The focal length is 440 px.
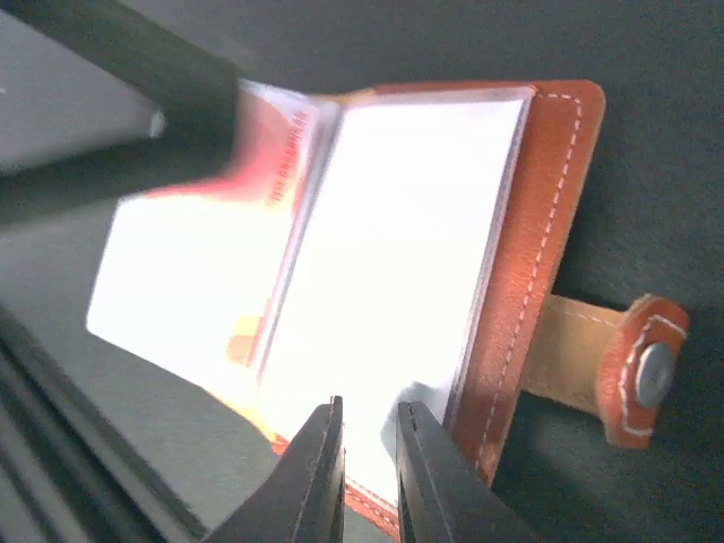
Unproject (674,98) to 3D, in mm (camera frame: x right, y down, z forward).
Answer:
(66, -36, 91)

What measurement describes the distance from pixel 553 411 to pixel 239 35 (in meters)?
0.163

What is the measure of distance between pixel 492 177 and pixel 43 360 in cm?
21.7

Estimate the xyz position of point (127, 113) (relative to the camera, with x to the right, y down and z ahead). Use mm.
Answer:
(-103, -72, 197)

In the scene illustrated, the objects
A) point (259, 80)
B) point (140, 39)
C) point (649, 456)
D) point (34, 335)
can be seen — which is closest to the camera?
point (140, 39)

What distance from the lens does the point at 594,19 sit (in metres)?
0.101

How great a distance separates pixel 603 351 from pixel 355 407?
2.16 inches

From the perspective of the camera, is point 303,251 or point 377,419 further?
point 303,251

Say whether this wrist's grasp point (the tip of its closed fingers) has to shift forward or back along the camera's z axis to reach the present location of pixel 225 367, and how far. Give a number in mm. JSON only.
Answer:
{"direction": "forward", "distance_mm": 36}

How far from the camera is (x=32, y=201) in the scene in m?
0.069

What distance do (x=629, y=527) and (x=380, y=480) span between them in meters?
0.050

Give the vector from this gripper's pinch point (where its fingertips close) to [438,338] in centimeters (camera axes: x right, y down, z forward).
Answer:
(1.5, -1.9, 0.0)

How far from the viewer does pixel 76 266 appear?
20.1 cm

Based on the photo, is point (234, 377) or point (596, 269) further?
point (234, 377)

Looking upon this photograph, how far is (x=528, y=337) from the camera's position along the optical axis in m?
0.087

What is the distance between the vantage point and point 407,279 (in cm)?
10.2

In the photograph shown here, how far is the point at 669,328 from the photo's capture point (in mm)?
79

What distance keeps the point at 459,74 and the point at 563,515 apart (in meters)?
0.107

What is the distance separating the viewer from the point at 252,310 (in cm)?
12.8

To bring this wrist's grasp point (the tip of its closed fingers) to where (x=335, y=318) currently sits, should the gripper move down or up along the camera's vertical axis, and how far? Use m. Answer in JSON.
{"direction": "up", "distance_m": 0.022}

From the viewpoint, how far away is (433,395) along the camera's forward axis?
3.72 inches

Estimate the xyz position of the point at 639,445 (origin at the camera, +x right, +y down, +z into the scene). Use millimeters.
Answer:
(52, 31, 80)

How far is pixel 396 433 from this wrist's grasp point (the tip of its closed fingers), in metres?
0.007

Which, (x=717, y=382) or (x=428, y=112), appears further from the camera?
(x=428, y=112)

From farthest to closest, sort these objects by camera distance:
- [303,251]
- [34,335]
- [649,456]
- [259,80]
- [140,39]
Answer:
[34,335], [259,80], [303,251], [649,456], [140,39]

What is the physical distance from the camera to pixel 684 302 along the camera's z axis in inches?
3.36

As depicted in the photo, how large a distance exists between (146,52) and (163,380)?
12.5cm
